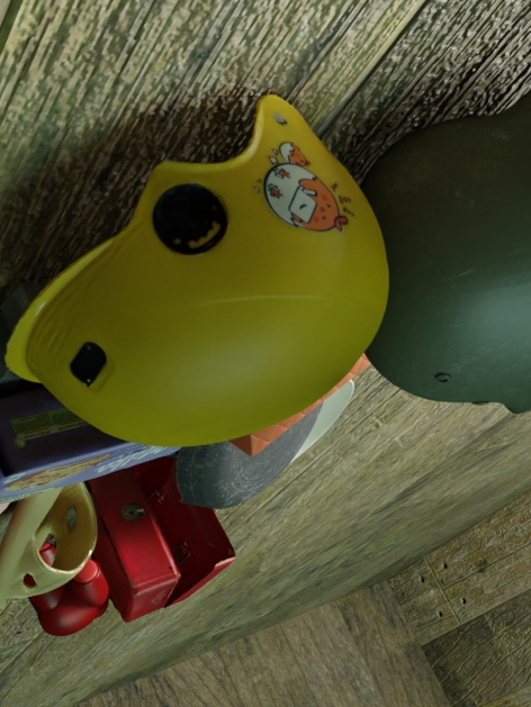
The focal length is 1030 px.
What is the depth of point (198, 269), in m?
0.557
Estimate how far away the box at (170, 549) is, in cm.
106.1
